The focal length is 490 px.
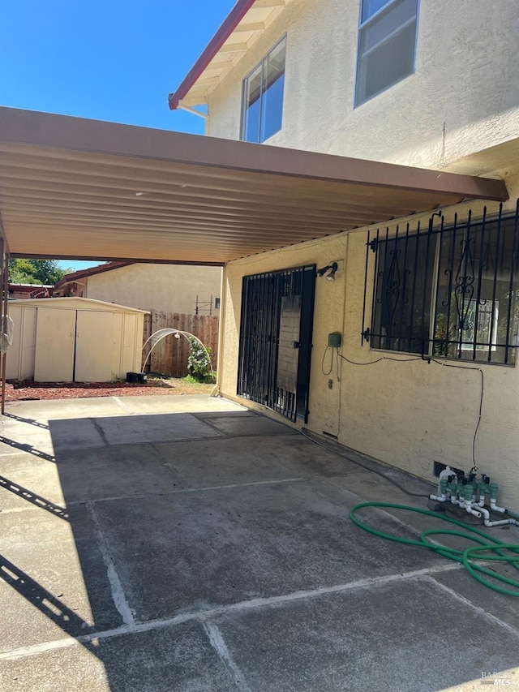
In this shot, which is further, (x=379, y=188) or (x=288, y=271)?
(x=288, y=271)

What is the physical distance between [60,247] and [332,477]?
594cm

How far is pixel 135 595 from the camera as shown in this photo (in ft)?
9.40

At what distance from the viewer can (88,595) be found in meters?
2.85

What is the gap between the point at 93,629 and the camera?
2539mm

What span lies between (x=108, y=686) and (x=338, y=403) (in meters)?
4.96

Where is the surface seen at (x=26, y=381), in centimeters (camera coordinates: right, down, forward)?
(-545, 83, 1155)

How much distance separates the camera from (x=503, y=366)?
4.36 m

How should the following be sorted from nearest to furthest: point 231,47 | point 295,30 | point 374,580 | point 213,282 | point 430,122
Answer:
point 374,580 < point 430,122 < point 295,30 < point 231,47 < point 213,282

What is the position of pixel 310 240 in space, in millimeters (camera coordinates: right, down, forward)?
(781, -1598, 7480)

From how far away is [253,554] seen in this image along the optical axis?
3.45m

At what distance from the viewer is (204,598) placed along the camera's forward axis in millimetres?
2867

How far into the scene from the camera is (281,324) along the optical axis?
824 cm

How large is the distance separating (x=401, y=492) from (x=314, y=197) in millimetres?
3049

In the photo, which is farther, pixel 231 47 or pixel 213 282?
pixel 213 282

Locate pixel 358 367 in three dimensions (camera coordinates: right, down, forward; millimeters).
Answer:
(1271, 270, 6312)

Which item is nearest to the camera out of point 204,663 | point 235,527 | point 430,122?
point 204,663

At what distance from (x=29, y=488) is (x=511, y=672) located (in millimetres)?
4023

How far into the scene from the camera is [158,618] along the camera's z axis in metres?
2.65

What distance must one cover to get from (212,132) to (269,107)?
280cm

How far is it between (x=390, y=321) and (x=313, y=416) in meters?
2.19

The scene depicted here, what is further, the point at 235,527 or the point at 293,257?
the point at 293,257

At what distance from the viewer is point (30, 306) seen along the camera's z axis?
11523mm
